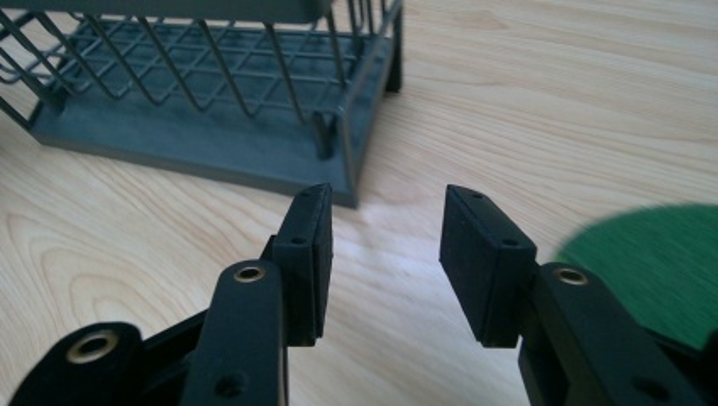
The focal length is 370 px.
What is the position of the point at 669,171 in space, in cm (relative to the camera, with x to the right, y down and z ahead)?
(15.0, -1.5, 17.5)

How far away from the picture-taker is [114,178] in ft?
0.712

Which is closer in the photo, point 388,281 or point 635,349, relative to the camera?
point 635,349

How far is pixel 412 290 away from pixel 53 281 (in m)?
0.175

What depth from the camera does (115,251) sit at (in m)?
0.186

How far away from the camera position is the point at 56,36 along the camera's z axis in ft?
0.646

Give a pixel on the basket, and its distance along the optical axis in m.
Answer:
[210,93], 0.204 m

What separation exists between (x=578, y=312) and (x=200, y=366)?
5.9cm

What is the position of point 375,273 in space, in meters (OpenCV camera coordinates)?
(0.007, 0.031, 0.163)

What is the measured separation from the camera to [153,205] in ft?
0.660

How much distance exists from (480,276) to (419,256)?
8.5 centimetres

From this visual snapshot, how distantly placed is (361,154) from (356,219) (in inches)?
1.27

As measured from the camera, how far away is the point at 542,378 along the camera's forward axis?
0.066 meters

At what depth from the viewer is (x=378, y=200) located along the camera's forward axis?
7.32 inches

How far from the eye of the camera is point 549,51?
0.784 ft

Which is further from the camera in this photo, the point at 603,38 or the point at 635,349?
the point at 603,38

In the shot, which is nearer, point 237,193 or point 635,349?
point 635,349

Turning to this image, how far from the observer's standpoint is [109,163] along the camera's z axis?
0.225 meters
